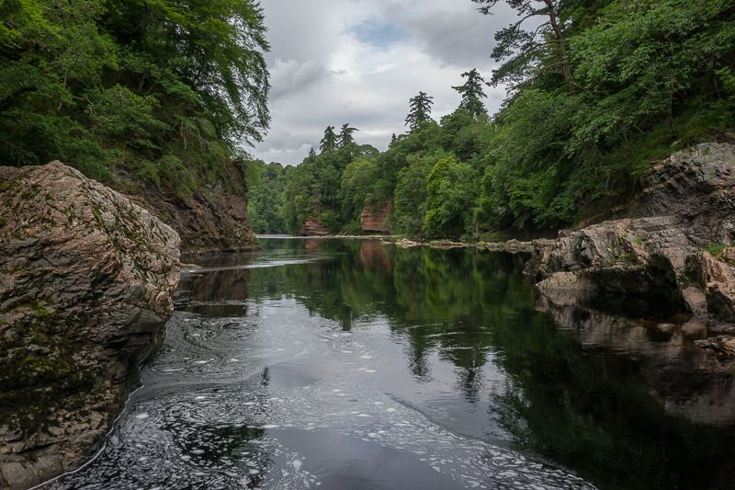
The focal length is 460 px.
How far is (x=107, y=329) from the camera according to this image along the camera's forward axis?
19.1ft

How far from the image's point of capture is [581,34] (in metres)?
23.1

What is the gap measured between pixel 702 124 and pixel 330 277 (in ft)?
55.7

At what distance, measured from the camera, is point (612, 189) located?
2248 cm

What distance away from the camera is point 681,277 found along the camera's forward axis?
38.8 feet

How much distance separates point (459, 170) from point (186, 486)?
6211 cm

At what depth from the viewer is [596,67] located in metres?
18.8

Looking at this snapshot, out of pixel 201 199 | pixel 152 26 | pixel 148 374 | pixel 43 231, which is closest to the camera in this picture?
pixel 43 231

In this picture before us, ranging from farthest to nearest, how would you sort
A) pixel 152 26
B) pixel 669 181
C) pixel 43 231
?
pixel 152 26 → pixel 669 181 → pixel 43 231

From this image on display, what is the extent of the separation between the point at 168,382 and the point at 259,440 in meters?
2.68

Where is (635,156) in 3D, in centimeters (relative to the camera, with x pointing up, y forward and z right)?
(387, 2027, 1176)

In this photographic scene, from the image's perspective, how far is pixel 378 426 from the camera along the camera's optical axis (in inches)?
237

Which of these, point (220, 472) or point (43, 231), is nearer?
point (220, 472)

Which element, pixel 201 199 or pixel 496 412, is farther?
pixel 201 199

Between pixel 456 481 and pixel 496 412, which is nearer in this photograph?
pixel 456 481

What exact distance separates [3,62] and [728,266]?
1681 centimetres

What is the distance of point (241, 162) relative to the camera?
4022cm

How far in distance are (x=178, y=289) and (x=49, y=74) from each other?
8903 mm

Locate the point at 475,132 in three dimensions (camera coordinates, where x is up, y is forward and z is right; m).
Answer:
(17.92, 73.81, 17.26)

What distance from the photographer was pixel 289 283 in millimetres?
20656

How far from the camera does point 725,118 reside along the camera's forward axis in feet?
54.2

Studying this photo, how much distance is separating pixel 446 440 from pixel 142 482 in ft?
11.0

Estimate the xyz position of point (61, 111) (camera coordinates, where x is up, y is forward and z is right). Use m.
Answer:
(4.02, 13.94, -9.25)
